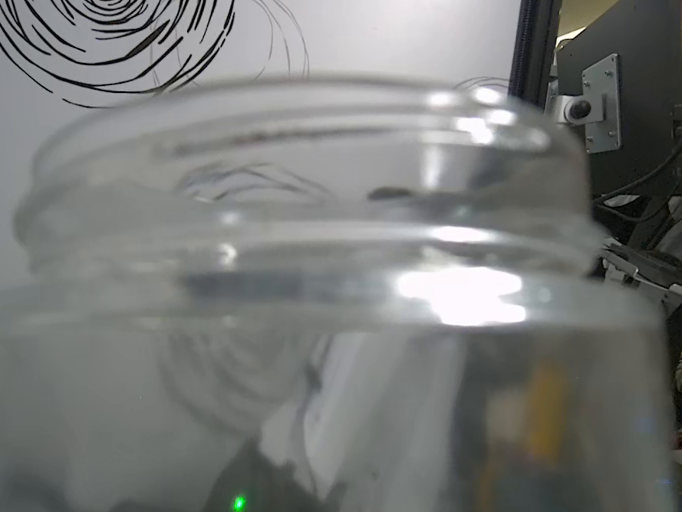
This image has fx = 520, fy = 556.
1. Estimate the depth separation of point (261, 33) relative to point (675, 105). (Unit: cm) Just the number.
10.0
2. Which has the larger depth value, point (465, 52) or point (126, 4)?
point (465, 52)
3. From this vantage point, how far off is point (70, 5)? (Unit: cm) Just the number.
61.4
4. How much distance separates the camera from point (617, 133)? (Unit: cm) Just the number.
69.1
